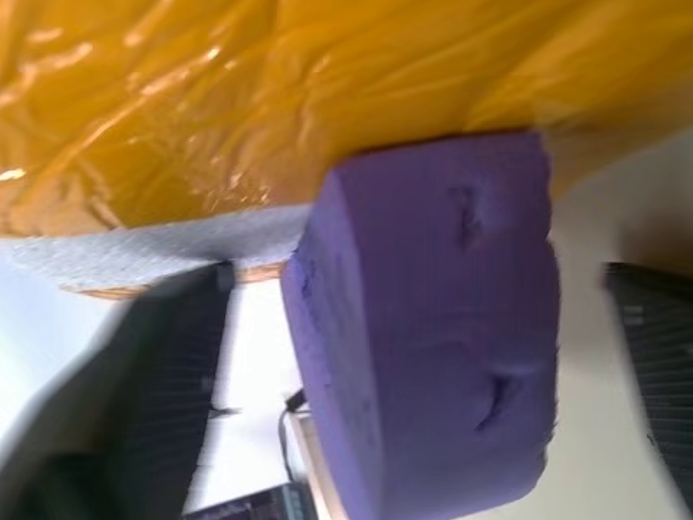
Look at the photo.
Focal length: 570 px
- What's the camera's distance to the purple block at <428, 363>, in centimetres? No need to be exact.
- 7 cm
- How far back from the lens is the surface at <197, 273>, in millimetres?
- 92 mm
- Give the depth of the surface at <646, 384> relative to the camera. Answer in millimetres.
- 89 mm
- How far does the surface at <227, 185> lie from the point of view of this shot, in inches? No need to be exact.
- 3 in
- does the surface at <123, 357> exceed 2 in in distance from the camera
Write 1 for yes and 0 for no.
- 1
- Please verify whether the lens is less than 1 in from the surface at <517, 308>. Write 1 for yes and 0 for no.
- 0
